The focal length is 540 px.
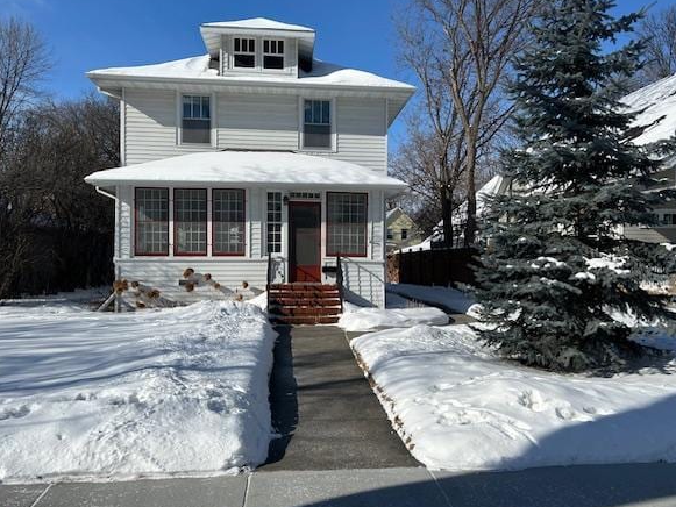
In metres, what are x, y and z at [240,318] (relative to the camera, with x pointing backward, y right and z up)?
(-11.00, -1.97, -1.31)

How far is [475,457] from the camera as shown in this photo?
445 centimetres

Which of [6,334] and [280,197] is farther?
[280,197]

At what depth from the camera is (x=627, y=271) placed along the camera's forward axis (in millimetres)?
7157

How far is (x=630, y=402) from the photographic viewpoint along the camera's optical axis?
5.59 meters

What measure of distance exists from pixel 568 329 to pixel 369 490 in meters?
4.68

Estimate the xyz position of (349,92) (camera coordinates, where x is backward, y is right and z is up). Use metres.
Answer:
(-15.90, 0.34, 4.69)

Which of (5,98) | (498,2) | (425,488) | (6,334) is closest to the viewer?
(425,488)

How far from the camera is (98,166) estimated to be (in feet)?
95.2

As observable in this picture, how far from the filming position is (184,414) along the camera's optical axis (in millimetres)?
5005

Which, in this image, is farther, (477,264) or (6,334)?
(477,264)

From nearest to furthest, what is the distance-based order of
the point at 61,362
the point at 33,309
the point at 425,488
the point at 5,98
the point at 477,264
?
the point at 425,488 < the point at 61,362 < the point at 33,309 < the point at 477,264 < the point at 5,98

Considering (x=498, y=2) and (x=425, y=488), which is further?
(x=498, y=2)

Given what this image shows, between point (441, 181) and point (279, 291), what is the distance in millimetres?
16005

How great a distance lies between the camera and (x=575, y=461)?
4.57 meters

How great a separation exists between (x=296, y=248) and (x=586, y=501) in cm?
1169

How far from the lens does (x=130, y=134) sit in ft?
51.0

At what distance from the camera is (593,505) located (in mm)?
3831

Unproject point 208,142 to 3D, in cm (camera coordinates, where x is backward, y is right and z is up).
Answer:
(-1590, -374, 322)

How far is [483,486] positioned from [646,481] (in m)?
1.35

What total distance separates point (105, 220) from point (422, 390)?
25.2m

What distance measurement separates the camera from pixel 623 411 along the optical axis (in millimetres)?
5360

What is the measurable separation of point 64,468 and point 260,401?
2.05 metres
